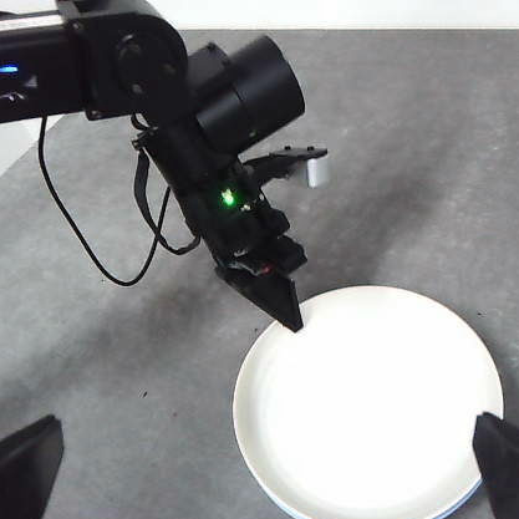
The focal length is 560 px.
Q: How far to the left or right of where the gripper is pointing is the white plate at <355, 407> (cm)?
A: right: 7.2 centimeters
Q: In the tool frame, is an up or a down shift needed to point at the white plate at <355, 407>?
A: down
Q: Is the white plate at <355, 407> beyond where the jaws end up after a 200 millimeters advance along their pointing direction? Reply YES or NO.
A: YES
